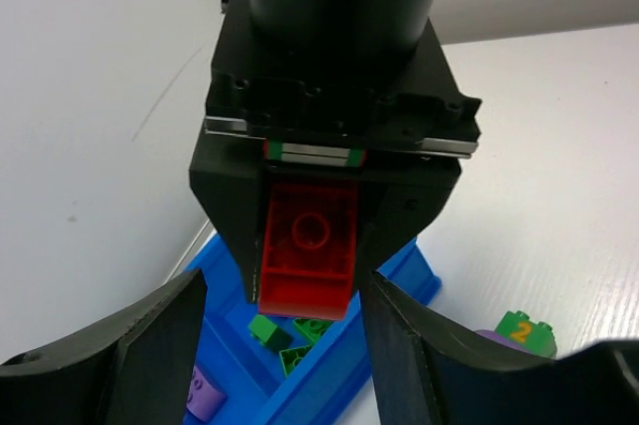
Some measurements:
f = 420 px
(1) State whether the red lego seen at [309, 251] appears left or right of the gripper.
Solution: right
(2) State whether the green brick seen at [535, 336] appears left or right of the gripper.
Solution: right
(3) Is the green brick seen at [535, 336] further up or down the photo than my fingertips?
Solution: down
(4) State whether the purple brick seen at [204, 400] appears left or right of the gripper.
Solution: left
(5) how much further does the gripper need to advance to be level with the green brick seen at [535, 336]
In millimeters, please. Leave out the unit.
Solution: 42
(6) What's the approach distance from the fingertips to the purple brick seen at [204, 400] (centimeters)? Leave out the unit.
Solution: 5.3
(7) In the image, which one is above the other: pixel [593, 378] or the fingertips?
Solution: the fingertips
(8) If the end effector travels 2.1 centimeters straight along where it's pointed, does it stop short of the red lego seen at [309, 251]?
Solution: nope
